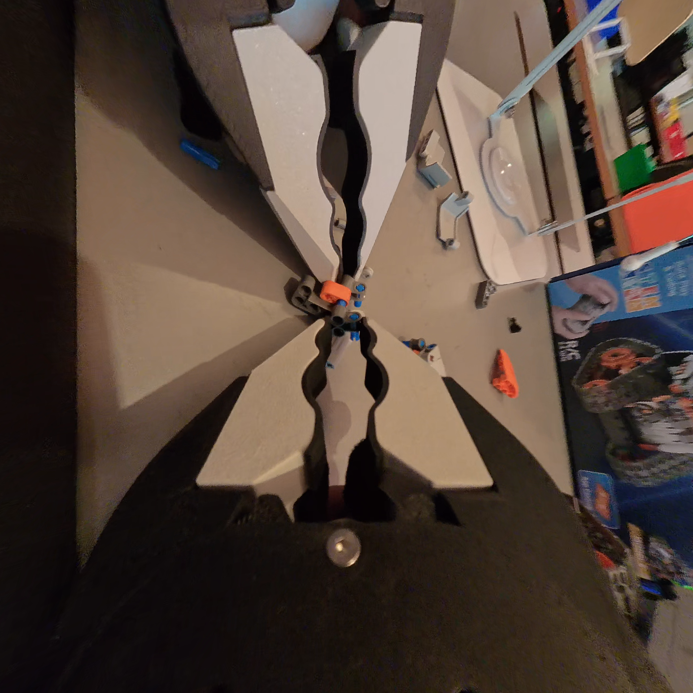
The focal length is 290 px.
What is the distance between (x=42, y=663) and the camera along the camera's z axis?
7.6 cm

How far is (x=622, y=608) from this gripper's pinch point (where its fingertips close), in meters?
0.221

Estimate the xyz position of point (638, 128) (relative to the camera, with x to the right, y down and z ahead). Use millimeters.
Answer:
(2944, -2202, 2934)

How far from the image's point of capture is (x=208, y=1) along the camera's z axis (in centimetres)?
7.3

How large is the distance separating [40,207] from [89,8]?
97mm

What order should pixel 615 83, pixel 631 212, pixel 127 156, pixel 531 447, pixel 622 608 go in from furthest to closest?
pixel 615 83, pixel 631 212, pixel 531 447, pixel 622 608, pixel 127 156

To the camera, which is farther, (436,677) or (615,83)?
(615,83)

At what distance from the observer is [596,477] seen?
1.012 ft

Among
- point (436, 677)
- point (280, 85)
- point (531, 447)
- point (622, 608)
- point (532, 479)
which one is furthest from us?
point (531, 447)

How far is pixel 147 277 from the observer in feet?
0.379

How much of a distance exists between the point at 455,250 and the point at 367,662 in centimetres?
26.6

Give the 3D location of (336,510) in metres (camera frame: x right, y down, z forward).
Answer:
(-0.005, 0.083, 0.146)

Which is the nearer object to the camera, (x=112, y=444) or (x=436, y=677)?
(x=436, y=677)

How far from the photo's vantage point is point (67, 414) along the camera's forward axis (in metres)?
0.090

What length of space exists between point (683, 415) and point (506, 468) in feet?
1.105

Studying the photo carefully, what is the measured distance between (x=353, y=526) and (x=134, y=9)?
0.705 feet

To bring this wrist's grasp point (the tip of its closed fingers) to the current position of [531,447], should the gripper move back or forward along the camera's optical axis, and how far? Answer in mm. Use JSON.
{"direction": "forward", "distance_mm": 131}

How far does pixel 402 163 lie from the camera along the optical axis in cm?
12.5

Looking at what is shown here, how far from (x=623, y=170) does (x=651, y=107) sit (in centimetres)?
251.6

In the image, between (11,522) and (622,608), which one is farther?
(622,608)

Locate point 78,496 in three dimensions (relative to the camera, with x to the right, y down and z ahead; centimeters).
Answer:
(-8.8, 4.9, 9.5)

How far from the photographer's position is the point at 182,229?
4.95 inches

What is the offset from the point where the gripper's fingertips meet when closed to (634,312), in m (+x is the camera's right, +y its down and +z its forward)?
(0.293, -0.020, 0.144)

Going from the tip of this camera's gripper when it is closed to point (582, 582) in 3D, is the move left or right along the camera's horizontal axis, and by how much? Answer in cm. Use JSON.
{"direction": "right", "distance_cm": 3.9}

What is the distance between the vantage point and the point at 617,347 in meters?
0.305

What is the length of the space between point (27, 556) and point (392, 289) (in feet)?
0.635

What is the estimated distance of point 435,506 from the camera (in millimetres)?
62
